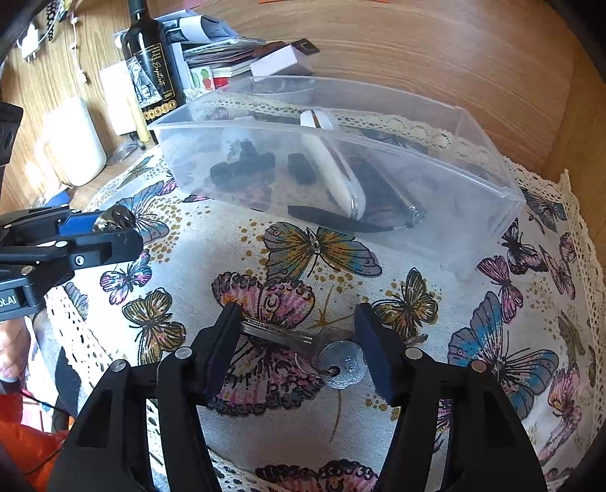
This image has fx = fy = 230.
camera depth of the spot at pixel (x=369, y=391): 0.10 m
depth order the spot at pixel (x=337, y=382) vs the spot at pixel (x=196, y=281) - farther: the spot at pixel (x=196, y=281)
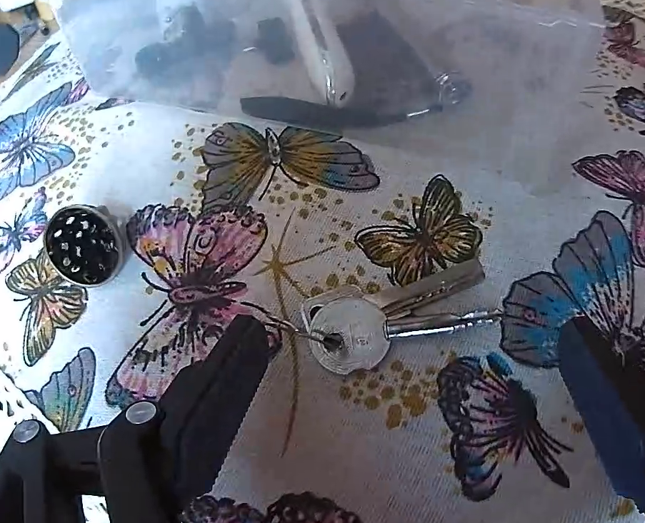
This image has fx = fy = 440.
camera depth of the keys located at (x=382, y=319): 0.14 m
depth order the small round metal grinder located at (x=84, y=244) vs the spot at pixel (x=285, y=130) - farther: the spot at pixel (x=285, y=130)
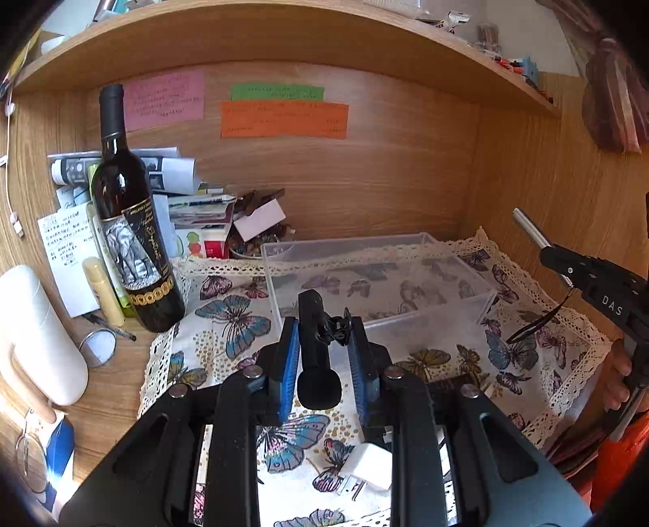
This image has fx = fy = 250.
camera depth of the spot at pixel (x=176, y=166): 0.23 m
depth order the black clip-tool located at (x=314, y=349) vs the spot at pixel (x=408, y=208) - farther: the spot at pixel (x=408, y=208)
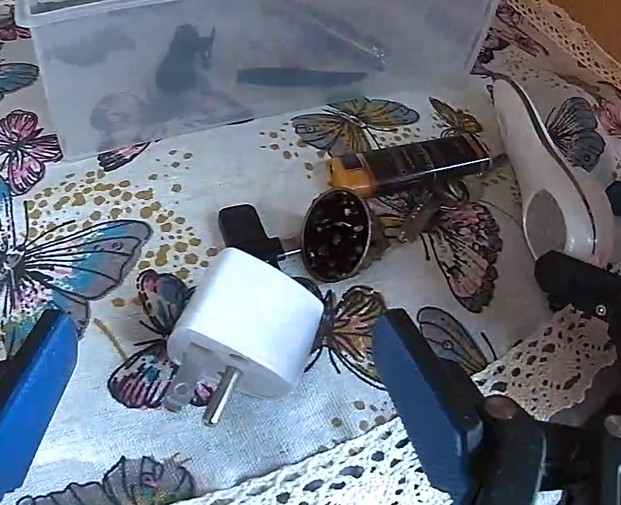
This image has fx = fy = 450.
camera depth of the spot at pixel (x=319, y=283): 0.17 m
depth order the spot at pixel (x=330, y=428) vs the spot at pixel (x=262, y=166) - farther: the spot at pixel (x=262, y=166)
